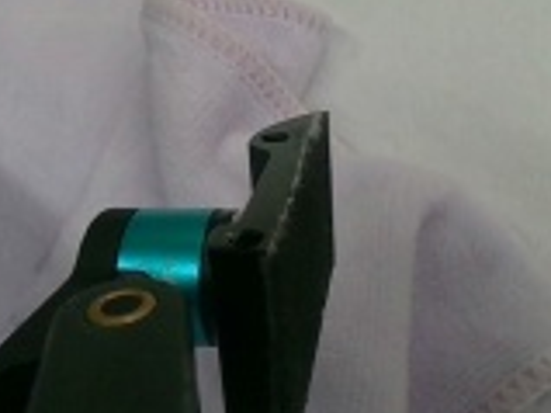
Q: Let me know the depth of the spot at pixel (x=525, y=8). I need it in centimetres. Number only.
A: 16.7
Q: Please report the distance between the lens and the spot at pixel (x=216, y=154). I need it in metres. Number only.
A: 0.168
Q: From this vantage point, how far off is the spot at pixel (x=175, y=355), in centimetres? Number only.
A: 6.5
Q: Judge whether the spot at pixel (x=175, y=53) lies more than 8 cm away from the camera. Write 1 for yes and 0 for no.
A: 1
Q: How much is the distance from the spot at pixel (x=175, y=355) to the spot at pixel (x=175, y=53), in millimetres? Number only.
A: 123
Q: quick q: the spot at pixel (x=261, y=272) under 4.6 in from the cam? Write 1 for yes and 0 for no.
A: 1
